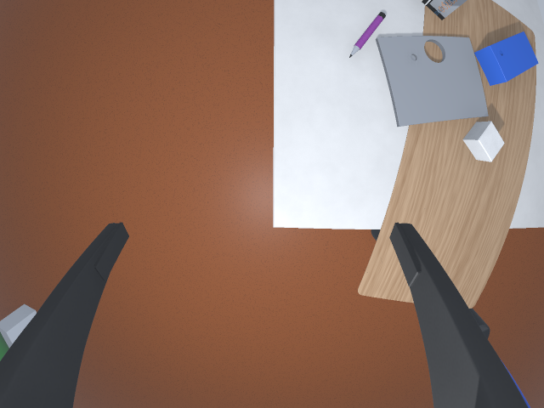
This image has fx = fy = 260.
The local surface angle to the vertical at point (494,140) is 90°.
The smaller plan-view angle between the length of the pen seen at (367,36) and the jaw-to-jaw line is 54°.
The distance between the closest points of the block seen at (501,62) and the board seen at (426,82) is 0.8 cm.
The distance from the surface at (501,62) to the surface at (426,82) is 13.6 cm.
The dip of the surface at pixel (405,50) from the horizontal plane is 0°.
